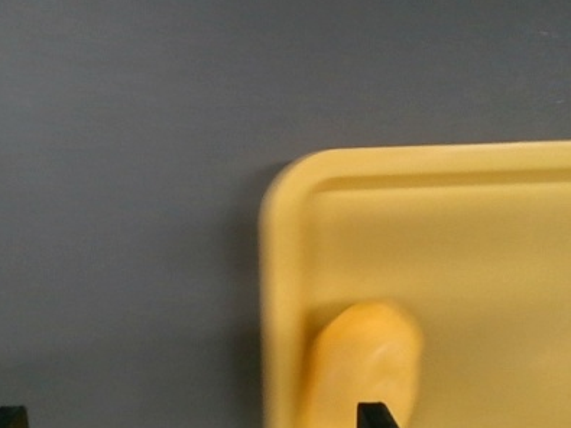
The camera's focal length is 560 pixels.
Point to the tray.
(544, 295)
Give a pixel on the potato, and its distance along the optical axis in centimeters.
(363, 369), 28 centimeters
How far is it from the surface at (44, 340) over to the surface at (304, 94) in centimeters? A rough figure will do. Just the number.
20
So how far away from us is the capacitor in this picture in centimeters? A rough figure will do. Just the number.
Not in frame.
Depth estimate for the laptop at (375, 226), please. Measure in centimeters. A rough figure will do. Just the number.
Not in frame.
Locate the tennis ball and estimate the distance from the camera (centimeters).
Tennis ball not found.
